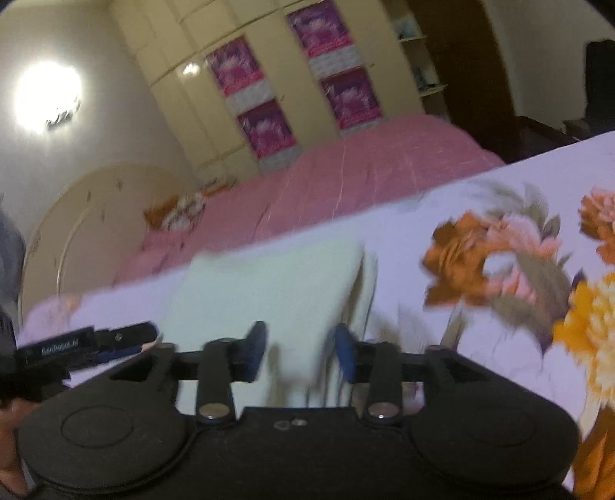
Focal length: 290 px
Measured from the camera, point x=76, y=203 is 1.18 metres away.
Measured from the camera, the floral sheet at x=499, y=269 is 0.17 metres away.
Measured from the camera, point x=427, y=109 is 2.13 metres away.
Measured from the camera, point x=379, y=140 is 1.46 metres away.
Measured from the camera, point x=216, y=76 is 1.86 metres away.
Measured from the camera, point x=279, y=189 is 1.40 metres away.
